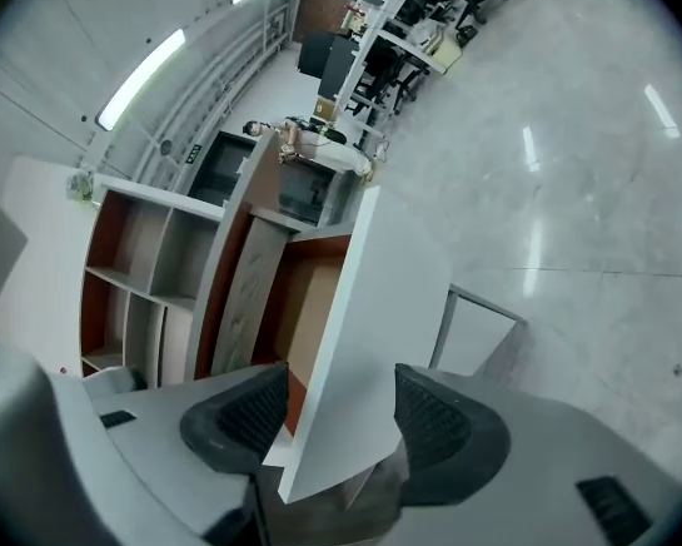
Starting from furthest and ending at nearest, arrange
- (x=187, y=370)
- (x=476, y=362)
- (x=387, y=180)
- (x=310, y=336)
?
(x=387, y=180) > (x=476, y=362) > (x=310, y=336) > (x=187, y=370)

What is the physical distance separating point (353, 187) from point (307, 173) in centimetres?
101.1

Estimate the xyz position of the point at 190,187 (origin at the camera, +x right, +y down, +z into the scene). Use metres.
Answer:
(-2.680, -1.531, 2.650)

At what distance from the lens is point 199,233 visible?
51.9 centimetres

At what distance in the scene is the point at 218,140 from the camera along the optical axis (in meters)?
2.723

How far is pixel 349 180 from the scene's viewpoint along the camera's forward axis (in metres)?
3.244

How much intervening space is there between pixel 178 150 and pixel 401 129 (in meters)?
3.258

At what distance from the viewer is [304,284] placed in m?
0.281

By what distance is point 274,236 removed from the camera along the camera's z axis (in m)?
0.224

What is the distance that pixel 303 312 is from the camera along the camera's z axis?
0.873ft

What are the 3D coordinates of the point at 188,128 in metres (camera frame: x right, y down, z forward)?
(-2.411, -2.293, 2.023)

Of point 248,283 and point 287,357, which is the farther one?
point 287,357

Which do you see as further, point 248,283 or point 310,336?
point 310,336

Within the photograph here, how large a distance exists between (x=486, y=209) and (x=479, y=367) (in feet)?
2.031

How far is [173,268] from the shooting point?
1.524ft

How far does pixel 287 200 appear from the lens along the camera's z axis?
3.218 m

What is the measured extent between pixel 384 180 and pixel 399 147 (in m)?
0.398

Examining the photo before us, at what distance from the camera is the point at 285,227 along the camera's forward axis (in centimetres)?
21.8

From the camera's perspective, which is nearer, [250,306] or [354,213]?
[250,306]

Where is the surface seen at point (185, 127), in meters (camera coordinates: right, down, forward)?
(-2.387, -2.253, 1.945)

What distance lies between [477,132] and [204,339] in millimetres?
1351

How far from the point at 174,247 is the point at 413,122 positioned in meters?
2.191

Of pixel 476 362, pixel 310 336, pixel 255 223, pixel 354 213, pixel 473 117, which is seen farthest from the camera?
pixel 354 213
